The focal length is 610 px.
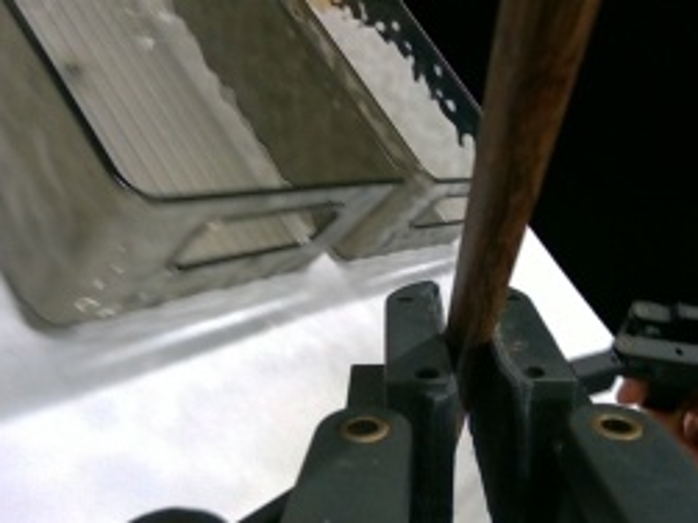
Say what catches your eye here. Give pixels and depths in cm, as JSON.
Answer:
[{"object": "chopstick", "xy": [518, 134], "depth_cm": 6.0}]

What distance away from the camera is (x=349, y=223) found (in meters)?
0.295

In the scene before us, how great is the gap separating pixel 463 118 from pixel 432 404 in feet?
1.319

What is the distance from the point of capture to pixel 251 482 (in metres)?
0.230

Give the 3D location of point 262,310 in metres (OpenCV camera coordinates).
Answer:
(-0.040, 0.023, 0.289)

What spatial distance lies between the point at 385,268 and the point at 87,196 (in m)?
0.223

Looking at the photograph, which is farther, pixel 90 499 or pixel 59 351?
pixel 59 351

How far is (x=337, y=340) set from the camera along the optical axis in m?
0.311

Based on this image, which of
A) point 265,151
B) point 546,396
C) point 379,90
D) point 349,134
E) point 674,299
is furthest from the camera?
point 674,299

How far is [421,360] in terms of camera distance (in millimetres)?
84

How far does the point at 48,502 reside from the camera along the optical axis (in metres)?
0.184

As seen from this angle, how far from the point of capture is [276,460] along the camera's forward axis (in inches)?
9.58

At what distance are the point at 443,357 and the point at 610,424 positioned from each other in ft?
0.081

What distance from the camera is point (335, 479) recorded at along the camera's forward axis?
62 millimetres

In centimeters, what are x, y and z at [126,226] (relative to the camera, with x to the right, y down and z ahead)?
(-6.4, -1.0, 18.3)

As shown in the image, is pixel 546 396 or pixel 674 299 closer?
pixel 546 396

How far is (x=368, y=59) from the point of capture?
19.50 inches

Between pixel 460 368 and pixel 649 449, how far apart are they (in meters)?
0.034
